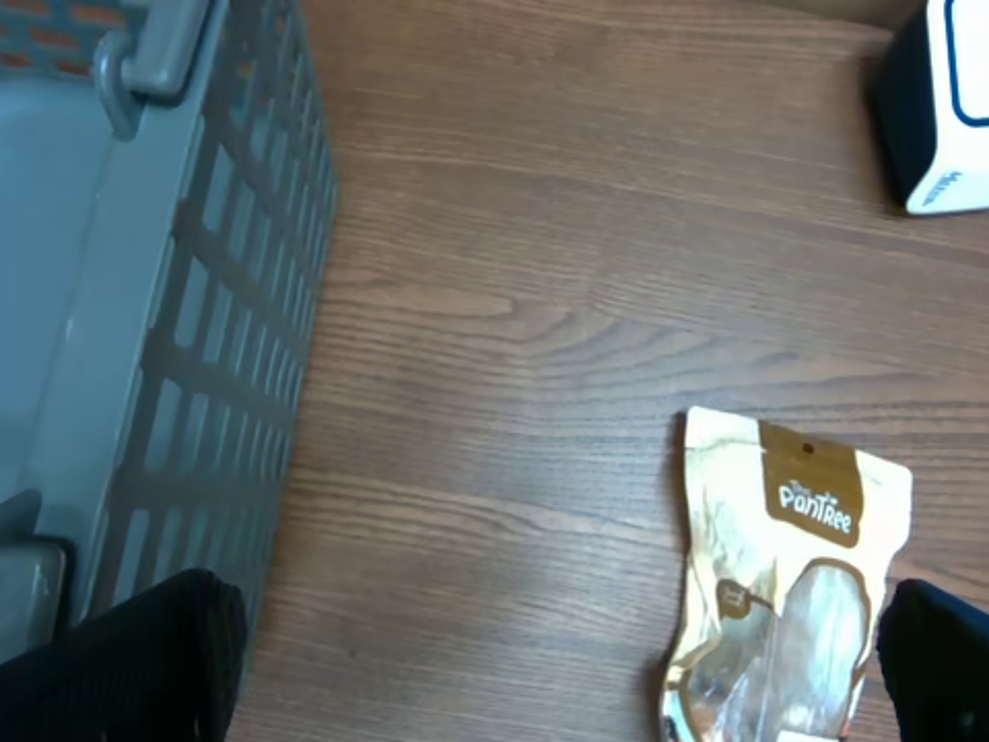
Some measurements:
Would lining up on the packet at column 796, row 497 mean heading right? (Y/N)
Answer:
Y
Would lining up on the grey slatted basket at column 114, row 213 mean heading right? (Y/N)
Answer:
N
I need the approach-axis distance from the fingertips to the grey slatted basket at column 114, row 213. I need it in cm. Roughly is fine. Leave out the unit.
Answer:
9
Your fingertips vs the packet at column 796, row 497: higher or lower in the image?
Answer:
lower
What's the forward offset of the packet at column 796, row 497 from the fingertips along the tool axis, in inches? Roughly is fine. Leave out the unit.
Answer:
9
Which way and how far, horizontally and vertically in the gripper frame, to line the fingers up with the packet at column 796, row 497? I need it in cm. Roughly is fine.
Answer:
right by 14, down by 16
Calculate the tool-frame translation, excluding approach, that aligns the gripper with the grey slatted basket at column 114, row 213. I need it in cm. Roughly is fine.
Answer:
left by 10, up by 4
